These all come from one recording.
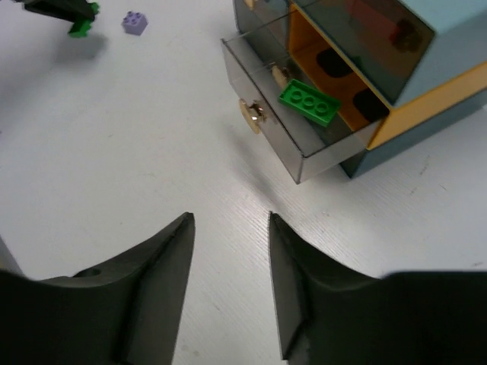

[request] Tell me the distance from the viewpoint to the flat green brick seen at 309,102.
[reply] Roughly 33.7 cm from the viewpoint.
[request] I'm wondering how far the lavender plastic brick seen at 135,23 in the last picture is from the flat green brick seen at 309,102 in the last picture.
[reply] 37.4 cm
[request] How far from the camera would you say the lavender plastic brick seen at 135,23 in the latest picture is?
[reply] Around 51.8 cm.
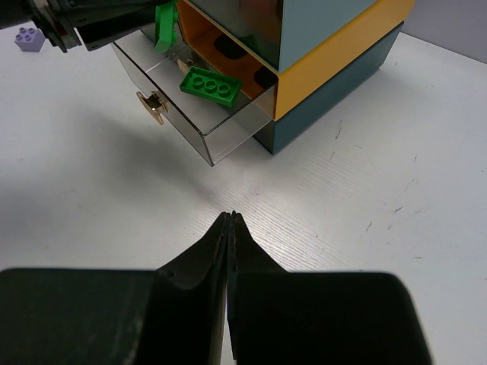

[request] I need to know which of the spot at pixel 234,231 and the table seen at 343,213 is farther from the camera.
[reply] Probably the table seen at 343,213.
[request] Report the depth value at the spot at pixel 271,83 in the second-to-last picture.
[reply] It's 43.2 cm away.
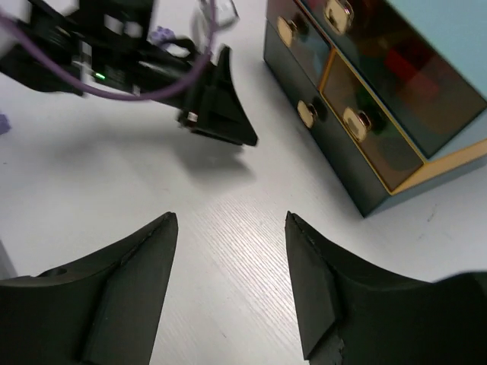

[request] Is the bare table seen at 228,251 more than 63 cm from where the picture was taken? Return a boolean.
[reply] False
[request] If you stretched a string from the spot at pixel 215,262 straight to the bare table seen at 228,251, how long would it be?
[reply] I'd say 2.2 cm.
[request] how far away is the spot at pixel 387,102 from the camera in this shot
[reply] Depth: 28.5 cm.
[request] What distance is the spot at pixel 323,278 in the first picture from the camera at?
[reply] Estimated at 7.3 cm.
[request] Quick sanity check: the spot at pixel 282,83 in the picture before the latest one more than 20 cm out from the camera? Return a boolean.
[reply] True
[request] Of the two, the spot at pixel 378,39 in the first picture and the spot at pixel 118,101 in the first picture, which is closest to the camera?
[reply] The spot at pixel 378,39 in the first picture is in front.
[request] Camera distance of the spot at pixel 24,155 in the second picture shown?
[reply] Close to 42.7 cm.
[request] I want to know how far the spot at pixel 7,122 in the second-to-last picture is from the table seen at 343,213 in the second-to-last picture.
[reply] About 51.0 cm apart.
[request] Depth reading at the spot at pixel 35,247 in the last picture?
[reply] It's roughly 38.3 cm from the lens.
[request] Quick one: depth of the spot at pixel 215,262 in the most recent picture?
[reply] 37.9 cm from the camera.
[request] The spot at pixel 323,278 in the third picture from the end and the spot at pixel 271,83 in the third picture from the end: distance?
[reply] Roughly 39.9 cm in a straight line.
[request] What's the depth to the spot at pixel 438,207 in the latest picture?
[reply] 41.9 cm or so.
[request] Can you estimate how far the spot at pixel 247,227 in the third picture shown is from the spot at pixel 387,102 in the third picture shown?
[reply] Around 22.3 cm, point to point.
